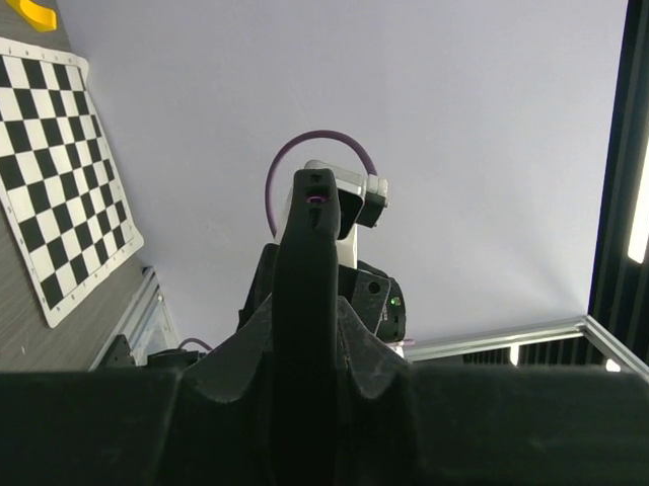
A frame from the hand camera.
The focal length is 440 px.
The depth at the spot at (475, 181) is 85.5 centimeters.
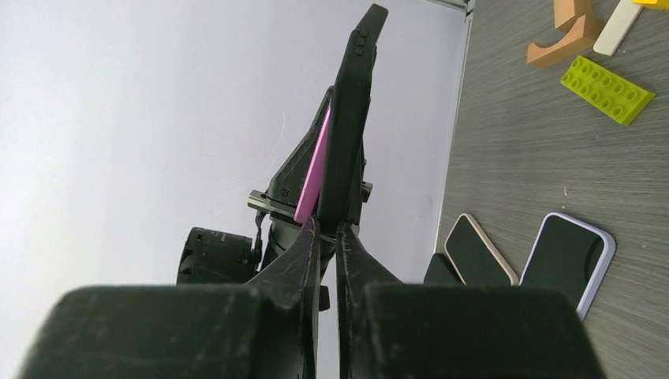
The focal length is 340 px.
The depth at the spot at (25, 223) is 53.3 centimeters.
